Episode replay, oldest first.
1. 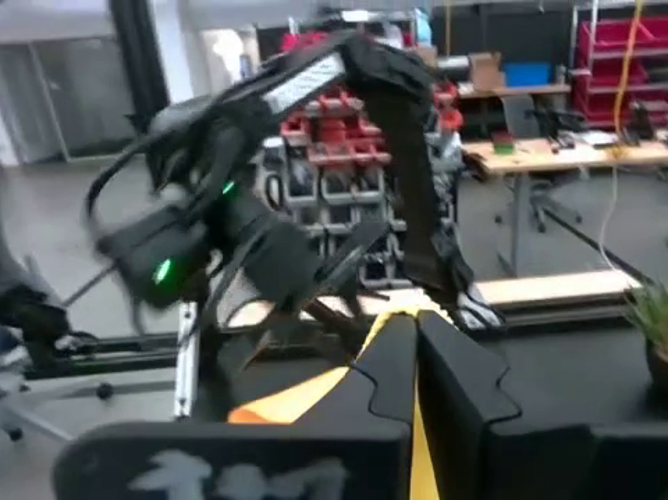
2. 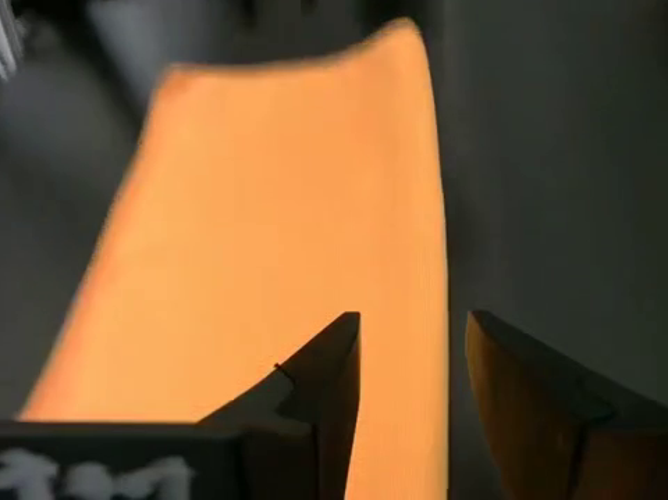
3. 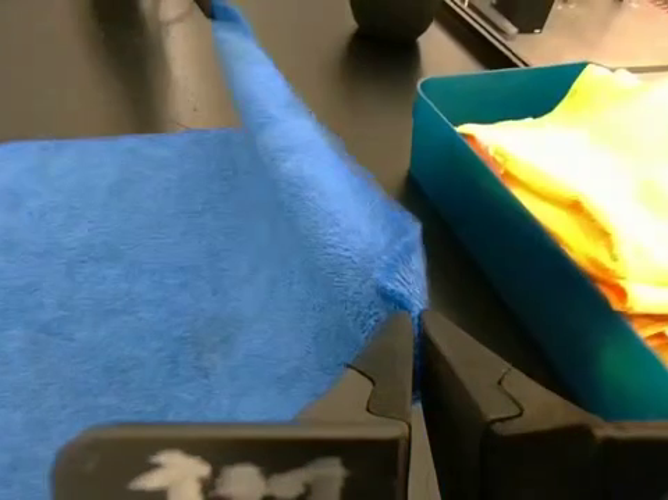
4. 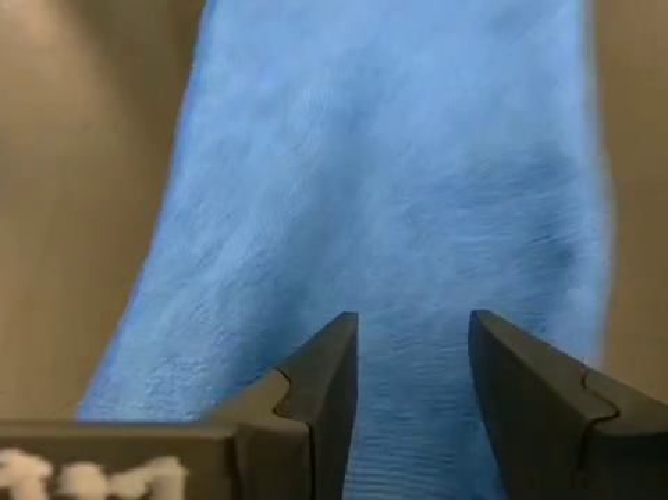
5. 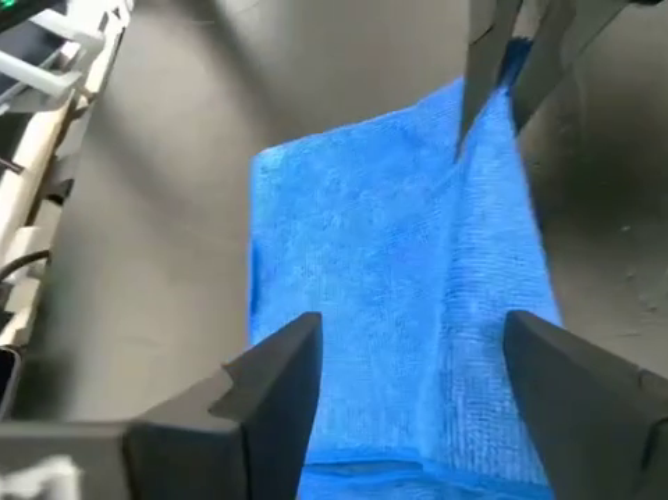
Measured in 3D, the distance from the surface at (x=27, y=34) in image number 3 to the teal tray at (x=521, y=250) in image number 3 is 0.44 m.
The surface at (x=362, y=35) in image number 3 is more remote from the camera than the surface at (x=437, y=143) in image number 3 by 0.19 m.
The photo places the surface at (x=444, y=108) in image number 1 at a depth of 2.05 m.
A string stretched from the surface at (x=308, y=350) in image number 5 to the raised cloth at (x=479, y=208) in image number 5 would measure 0.07 m.
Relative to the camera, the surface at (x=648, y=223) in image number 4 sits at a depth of 0.12 m.
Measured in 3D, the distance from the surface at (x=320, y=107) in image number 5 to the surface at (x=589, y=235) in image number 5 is 0.16 m.
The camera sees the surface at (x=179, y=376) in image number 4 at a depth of 0.13 m.
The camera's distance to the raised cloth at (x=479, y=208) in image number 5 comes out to 0.13 m.
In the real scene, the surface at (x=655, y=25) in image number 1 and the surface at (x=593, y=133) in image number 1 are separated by 2.53 m, point to point.
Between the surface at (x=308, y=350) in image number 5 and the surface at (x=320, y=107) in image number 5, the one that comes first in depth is the surface at (x=308, y=350) in image number 5.
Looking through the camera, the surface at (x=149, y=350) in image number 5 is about 0.24 m away.
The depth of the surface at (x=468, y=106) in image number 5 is 0.14 m.
